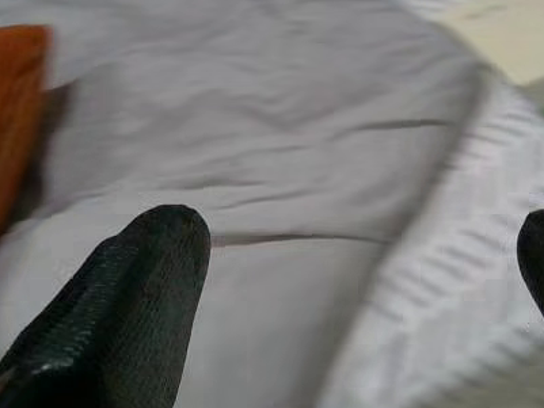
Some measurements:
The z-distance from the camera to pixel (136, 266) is 7.7 centimetres.
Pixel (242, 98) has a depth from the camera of 49.4 centimetres.
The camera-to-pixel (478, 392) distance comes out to 32.0 centimetres.
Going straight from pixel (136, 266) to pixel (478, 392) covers 30.0 centimetres.
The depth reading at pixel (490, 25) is 48.9 centimetres.
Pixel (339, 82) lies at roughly 47.0 centimetres from the camera.
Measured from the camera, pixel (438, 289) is 33.6 centimetres away.
